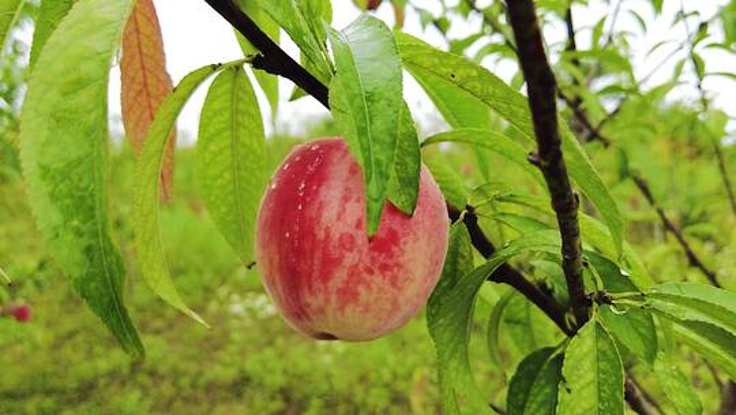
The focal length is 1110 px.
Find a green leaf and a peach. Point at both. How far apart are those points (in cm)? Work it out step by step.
Green leaf: at (151, 190), depth ≈ 38.6 cm
Peach: at (342, 249), depth ≈ 39.8 cm
Offset across the image ≈ 7.0 cm
Depth offset = 39.8 − 38.6 = 1.2 cm
Distance = √(offset across the image² + depth offset²) = √(7.0² + 1.2²) = 7.1 cm
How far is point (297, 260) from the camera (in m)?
0.405
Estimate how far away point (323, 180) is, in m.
0.405
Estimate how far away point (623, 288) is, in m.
0.424
